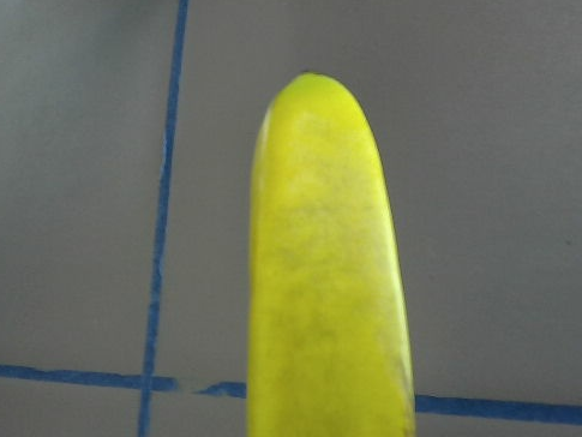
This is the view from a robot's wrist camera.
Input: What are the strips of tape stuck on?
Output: A flat grey surface
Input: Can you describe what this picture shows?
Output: A long, smooth yellow object with a rounded tip reaches up from the bottom edge, above a grey surface marked with crossing blue lines.
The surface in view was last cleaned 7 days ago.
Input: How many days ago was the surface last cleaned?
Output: The surface was last cleaned 7 days ago.
Input: quick q: the spot at x=412, y=271 under 0.26m from the cam? True or false?
Output: False.
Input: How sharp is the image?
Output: Somewhat soft and blurry
Input: closer one? the point at pixel x=329, y=331 / the spot at x=65, y=424
Output: Pretty sure it's the point at pixel x=329, y=331.
Input: How far away does the spot at x=91, y=395 sit from the point where this was shot?
Output: The depth is 0.411m.
Input: How far is it from the point at pixel x=329, y=331 over to the spot at x=111, y=162?
Output: That's roughly 0.396m.
